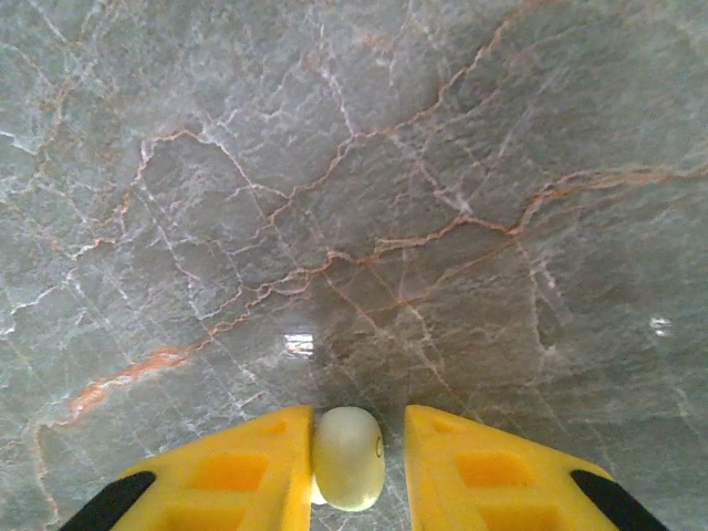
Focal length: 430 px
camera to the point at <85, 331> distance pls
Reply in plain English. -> From where the picture was taken, the point at <85, 331> is about 11.3cm away.
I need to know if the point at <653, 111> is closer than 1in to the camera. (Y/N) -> N
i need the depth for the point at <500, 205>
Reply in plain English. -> The depth of the point at <500, 205> is 7.1cm.
